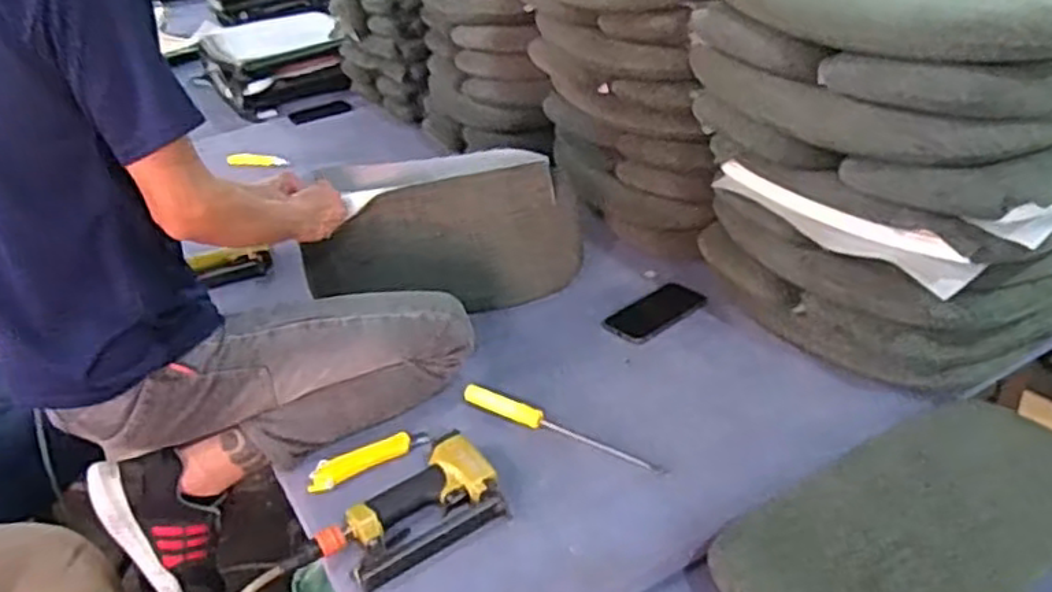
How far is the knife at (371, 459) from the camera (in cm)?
103.3
